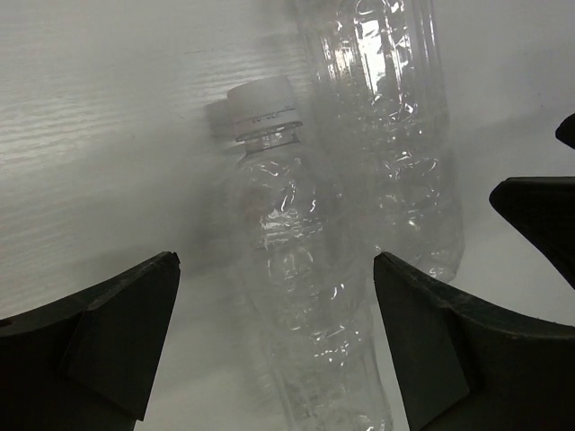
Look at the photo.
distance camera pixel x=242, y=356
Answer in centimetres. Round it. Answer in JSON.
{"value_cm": 21}
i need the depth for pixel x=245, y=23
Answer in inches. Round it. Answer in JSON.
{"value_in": 7}
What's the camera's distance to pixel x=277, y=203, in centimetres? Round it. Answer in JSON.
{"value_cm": 17}
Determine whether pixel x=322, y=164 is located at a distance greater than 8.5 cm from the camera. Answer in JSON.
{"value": true}
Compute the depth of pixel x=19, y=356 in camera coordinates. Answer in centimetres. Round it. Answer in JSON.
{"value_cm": 6}
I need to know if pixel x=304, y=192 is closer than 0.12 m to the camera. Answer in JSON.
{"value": false}
